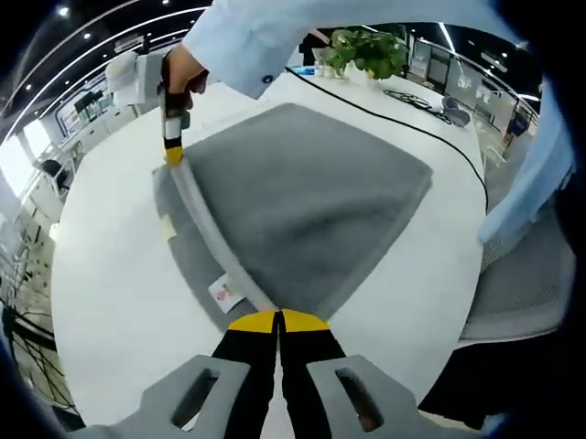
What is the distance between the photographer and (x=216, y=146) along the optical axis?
1.032 feet

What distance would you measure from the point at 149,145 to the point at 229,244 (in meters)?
0.40

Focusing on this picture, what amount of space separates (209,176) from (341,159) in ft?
0.64

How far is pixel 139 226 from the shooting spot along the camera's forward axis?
0.21 metres

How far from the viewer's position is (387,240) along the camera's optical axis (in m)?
0.19

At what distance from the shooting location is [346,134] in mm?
323

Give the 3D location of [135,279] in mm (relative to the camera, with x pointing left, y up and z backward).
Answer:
(172, -64, -164)

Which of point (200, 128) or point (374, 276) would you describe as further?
point (200, 128)

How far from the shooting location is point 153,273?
170 mm

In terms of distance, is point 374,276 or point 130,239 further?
point 130,239

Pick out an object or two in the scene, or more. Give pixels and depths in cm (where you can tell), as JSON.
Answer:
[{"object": "grey mesh office chair", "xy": [522, 284]}, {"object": "round white table", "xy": [110, 274]}, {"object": "grey terry towel", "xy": [302, 201], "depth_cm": 22.0}, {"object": "leafy green potted plant", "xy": [368, 50]}, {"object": "pale blue sleeve", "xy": [275, 37]}, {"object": "thin black cable", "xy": [403, 123]}]

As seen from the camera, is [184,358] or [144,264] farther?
[144,264]

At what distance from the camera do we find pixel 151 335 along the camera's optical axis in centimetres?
12.8

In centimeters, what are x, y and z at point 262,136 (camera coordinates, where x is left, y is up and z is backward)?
(4.4, 15.5, -32.3)

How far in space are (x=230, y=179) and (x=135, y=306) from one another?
0.652 ft

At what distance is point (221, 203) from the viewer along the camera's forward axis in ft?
0.73

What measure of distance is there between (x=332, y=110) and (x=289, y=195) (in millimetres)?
334

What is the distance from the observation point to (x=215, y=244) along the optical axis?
18.2cm
